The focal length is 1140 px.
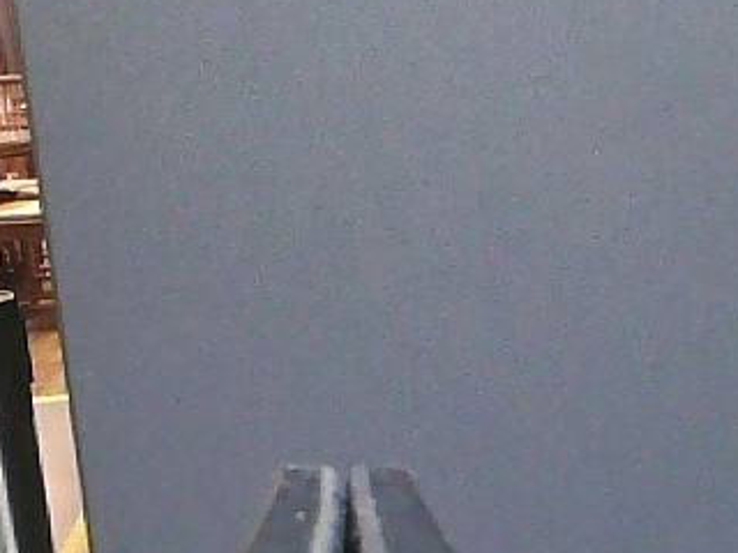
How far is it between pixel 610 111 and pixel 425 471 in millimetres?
186

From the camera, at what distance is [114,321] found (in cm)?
51.4

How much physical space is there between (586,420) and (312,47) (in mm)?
213

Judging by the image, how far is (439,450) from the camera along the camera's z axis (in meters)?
0.537

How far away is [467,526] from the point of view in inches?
21.57

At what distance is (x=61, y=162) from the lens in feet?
1.630

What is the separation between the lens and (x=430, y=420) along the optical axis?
21.00 inches

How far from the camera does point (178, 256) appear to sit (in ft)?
1.670

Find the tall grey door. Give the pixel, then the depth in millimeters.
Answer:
(462,190), 507 millimeters

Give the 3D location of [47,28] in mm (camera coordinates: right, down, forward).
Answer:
(-138, -106, 486)

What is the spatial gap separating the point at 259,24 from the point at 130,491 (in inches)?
8.82

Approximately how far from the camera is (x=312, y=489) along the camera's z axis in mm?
110

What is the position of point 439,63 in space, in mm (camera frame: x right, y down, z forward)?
(30, -93, 495)

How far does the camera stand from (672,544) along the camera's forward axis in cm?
55.1

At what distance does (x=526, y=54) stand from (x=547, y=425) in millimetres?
171
